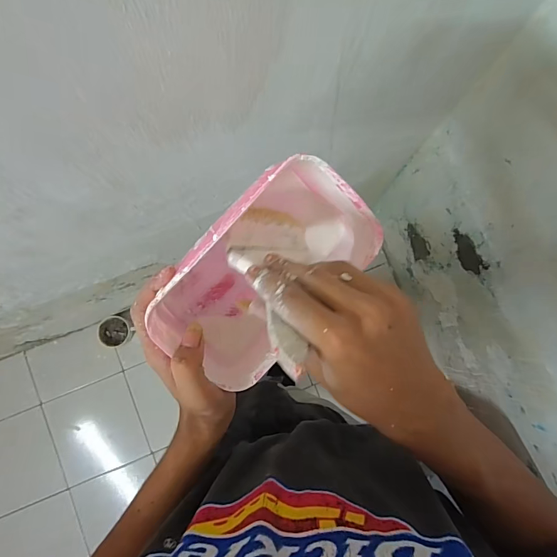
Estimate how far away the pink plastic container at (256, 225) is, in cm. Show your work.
Opposite edges: (339, 174), (166, 355)
True size ≈ 21.8 cm
Size in the image = √((339 − 166)² + (355 − 174)²) = 250 px
Focal length ≈ 390 px
Depth = focal length × true size ÷ size in the image = 390 × 21.8 ÷ 250 = 34.0 cm
